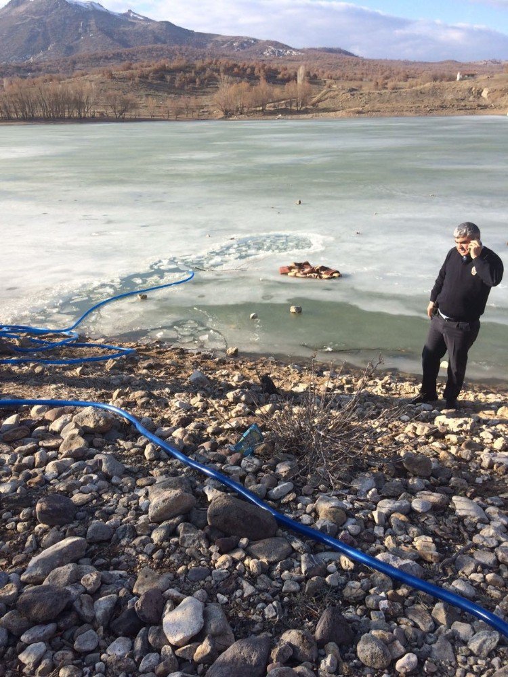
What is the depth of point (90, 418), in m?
3.69
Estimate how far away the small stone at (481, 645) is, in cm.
223.6
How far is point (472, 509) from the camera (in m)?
2.97
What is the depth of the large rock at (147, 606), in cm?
236.1
